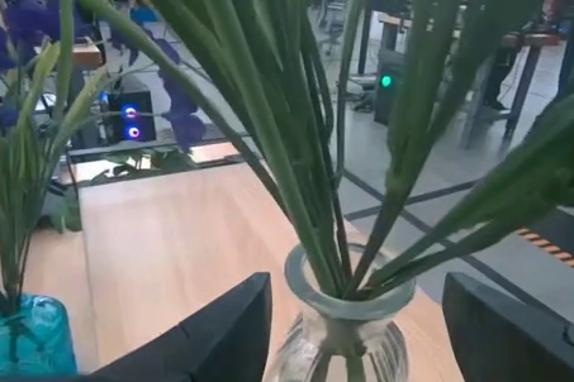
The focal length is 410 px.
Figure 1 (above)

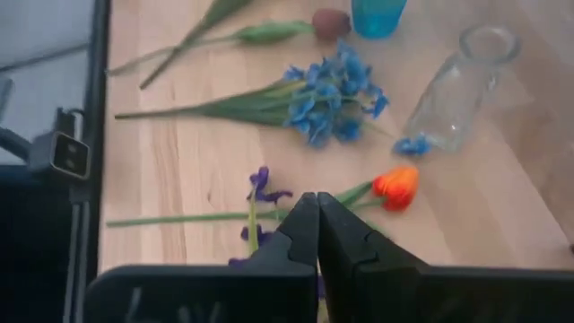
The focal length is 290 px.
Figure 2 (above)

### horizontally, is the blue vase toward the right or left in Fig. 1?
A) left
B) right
A

